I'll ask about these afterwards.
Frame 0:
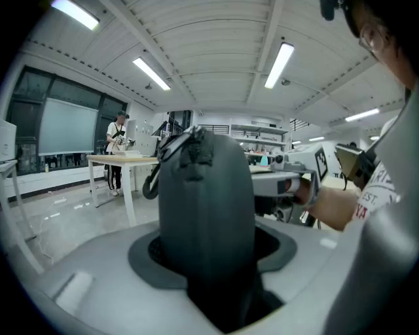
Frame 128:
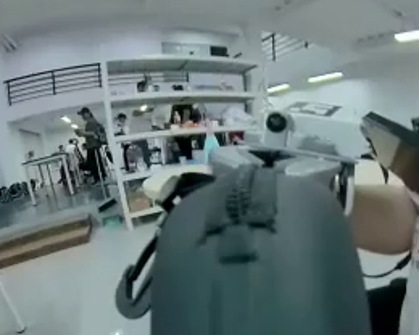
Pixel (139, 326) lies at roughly 119.9 cm from the camera.
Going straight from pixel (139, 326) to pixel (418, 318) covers 142.5 cm.
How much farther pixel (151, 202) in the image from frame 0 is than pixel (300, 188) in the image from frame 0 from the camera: 131.9 cm.
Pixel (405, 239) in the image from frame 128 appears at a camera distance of 26.4 cm.
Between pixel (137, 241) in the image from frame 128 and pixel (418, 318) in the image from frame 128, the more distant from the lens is pixel (137, 241) in the image from frame 128.
